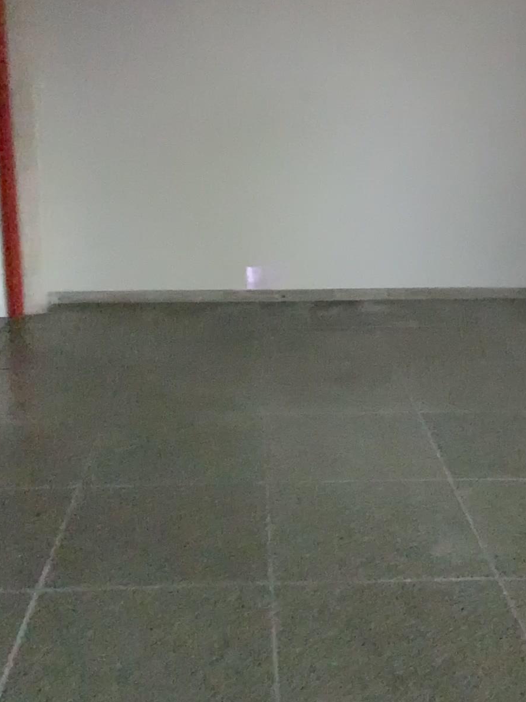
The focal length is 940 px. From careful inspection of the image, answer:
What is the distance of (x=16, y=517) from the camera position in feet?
10.7

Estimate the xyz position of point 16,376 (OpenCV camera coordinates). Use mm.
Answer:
(-1182, 115, 4599)

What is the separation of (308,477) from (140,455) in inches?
26.7

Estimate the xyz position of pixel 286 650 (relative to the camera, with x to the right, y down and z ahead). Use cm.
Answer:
(6, 78, 255)

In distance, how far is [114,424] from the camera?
404cm

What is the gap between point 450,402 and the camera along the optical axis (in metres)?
4.25

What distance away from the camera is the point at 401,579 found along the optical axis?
2.87 meters

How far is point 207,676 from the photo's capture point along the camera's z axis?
8.06 feet

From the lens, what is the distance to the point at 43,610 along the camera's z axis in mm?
2746

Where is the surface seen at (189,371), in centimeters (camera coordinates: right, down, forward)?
(-36, 10, 467)

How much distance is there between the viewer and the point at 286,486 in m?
3.47

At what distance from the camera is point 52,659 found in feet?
8.33

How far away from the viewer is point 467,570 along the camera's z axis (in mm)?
2912
